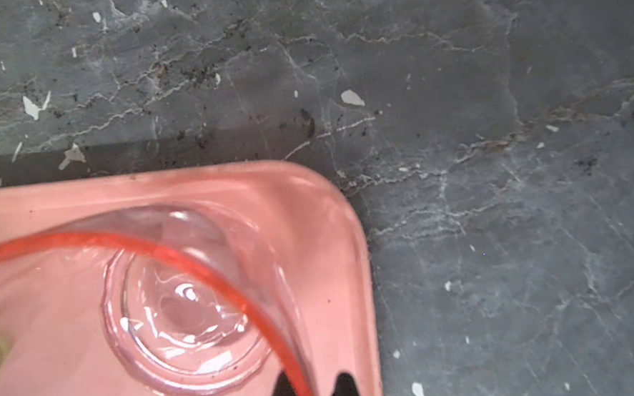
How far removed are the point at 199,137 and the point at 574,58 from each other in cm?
14.5

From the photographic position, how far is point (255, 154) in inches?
7.27

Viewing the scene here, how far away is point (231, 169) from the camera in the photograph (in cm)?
17.4

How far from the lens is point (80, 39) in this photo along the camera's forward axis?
0.183 m

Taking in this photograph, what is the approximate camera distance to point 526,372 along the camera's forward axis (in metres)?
0.189

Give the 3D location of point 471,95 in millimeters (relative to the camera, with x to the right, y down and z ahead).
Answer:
(58, -37, 178)

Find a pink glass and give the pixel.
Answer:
(79,359)

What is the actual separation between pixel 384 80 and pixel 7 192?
14.7cm

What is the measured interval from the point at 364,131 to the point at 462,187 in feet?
0.137

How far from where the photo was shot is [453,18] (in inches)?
6.87

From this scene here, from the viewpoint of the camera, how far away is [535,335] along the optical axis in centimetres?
18.7

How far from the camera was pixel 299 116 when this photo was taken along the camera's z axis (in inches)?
7.17

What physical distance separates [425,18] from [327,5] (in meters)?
0.038

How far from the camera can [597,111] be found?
17.6cm

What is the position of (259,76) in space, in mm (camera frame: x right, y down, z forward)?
(-23, -45, 181)
